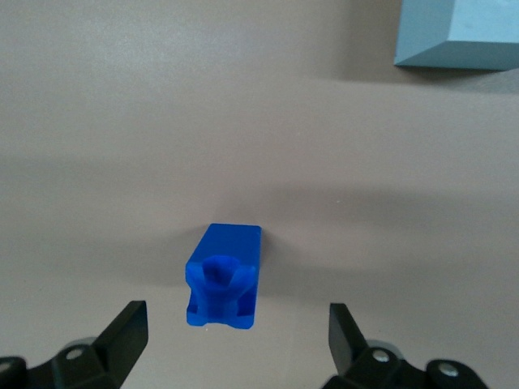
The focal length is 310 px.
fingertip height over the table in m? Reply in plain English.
The drop is 0.120 meters.
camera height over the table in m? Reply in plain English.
The camera is at 0.258 meters.
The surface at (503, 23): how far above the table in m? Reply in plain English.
Its height is 0.077 meters.
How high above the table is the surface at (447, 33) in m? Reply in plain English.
It's 0.075 meters up.
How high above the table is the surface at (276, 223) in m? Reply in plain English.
Its height is 0.000 meters.
